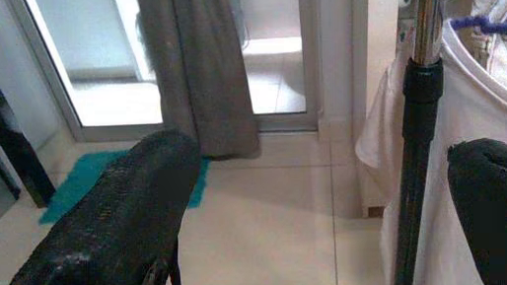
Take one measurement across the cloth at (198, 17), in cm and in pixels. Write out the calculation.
Real size ~ 24.6 cm
Endpoints: (144, 30), (231, 10)
Size in pixels = sqrt((231 - 144)**2 + (30 - 10)**2) = 89 px
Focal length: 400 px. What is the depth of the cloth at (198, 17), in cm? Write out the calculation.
Depth = focal length * real size / size in pixels = 400 * 24.6 / 89 = 110.6 cm
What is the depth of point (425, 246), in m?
0.45
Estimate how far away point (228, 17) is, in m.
1.04
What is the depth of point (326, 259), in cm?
100.8
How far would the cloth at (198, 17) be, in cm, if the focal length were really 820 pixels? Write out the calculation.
Depth = focal length * real size / size in pixels = 820 * 24.6 / 89 = 226.7 cm
